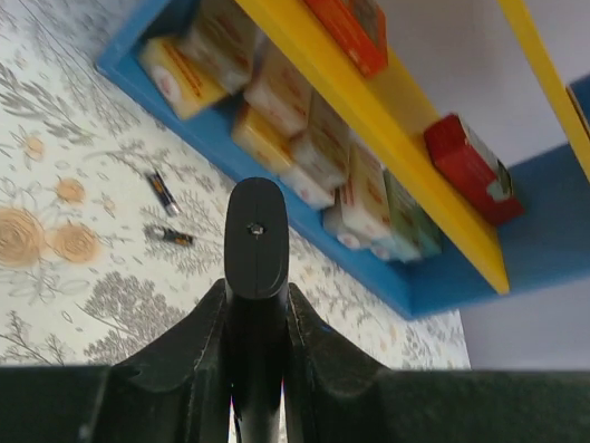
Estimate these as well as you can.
1. Which object lies further away from the lens, the remote seen at (257, 242) or the surface at (547, 67)?
The surface at (547, 67) is the farther one.
2. Report the depth value at the surface at (543, 109). (in centimetres)
That's 71.3 cm.
3. Camera distance of the surface at (299, 80)? (in centimetres)
The surface at (299, 80) sits about 47.3 cm away.
